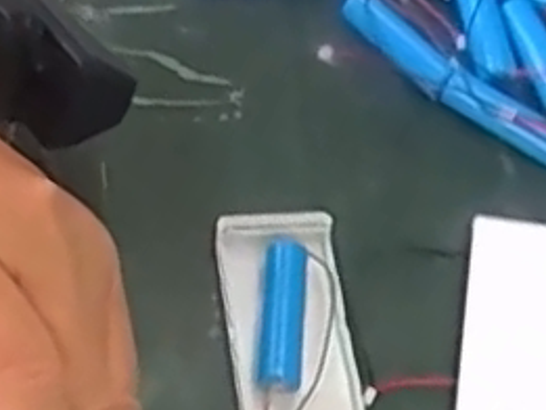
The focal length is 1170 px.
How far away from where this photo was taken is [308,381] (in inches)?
14.68

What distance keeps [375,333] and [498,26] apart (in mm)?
142

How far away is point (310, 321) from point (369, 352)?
2.2 centimetres

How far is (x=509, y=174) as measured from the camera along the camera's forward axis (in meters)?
0.442

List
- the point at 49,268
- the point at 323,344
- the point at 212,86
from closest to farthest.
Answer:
the point at 49,268
the point at 323,344
the point at 212,86

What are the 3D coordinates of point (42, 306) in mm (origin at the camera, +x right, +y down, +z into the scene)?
(-51, 23, 257)

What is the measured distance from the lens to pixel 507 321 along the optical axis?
0.391 metres

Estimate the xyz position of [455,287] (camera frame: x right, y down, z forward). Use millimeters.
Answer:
(62, 28, 405)

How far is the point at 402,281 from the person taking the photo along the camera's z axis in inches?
15.95

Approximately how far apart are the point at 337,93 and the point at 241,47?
4.1 centimetres

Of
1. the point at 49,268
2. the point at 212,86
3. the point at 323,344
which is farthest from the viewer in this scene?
the point at 212,86

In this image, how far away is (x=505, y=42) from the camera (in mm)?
455

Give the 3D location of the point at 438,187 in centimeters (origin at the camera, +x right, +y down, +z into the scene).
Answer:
(6.0, -0.7, 43.0)

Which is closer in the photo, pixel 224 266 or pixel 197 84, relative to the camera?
pixel 224 266

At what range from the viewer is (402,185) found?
428 millimetres

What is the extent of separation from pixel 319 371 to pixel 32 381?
0.479ft

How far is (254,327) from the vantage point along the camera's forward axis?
1.246 feet

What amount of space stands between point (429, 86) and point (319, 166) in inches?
2.17

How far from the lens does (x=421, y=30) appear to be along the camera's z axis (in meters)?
0.457

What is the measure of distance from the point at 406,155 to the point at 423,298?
6.1 centimetres

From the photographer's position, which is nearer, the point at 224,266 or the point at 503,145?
the point at 224,266

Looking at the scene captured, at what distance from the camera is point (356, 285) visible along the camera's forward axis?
0.402m

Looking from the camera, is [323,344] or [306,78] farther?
[306,78]
